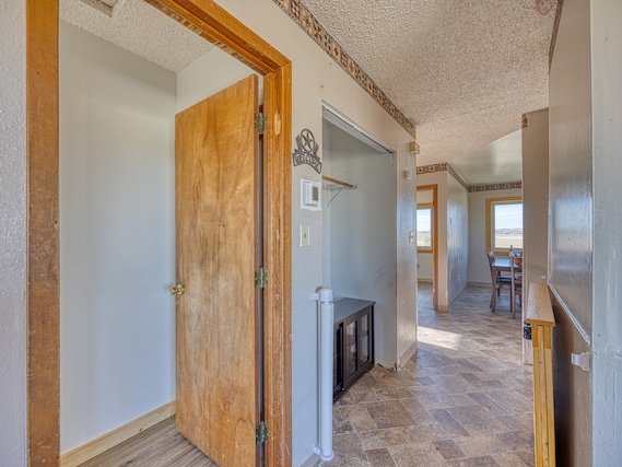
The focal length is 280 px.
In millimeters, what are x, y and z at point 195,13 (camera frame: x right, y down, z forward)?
(-400, -762, 983)

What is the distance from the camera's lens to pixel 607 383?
71 cm

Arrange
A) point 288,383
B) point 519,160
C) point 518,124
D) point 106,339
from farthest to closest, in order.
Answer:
point 519,160, point 518,124, point 106,339, point 288,383

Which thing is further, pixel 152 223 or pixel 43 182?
pixel 152 223

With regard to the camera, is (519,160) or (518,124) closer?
(518,124)

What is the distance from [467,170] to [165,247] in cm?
526

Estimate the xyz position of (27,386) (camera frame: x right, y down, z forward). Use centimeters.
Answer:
(-64, 34, 64)

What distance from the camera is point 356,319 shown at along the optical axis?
2.42 m

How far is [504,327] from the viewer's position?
146 inches

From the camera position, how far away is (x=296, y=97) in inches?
54.4

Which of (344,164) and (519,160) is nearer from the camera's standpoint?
(344,164)

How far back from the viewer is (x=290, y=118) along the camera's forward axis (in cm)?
133

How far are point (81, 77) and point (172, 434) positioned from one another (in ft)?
7.07

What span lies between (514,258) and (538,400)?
12.8 feet

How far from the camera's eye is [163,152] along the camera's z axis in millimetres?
1934

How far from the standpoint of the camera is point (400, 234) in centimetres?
265

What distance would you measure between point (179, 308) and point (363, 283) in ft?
5.53

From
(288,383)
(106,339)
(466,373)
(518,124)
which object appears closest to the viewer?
(288,383)

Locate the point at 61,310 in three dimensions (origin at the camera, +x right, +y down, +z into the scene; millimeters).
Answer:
(-1286, 395, 1477)

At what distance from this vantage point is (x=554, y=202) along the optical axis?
1496 millimetres

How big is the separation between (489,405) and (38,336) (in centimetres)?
257

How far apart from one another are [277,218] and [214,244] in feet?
1.35

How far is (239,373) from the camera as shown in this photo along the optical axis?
1.37 meters
